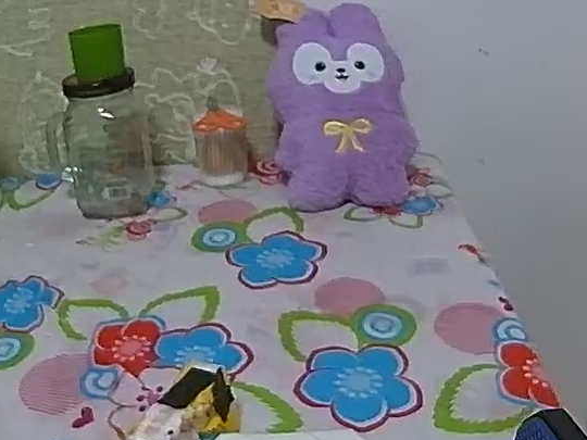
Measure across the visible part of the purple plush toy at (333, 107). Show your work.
Physical size ≈ 12.3 cm
Edges: (278, 114), (402, 100)
Size in the image = √((402 - 278)² + (114 - 100)²) = 125 px
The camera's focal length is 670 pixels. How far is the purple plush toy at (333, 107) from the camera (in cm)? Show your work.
Depth = focal length × physical size / size in the image = 670 × 12.3 / 125 = 65.9 cm
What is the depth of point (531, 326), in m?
0.871
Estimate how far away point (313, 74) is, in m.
0.640
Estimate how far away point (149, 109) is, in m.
0.761
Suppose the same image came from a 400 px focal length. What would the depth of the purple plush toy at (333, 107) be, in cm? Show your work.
Depth = focal length × physical size / size in the image = 400 × 12.3 / 125 = 39.4 cm
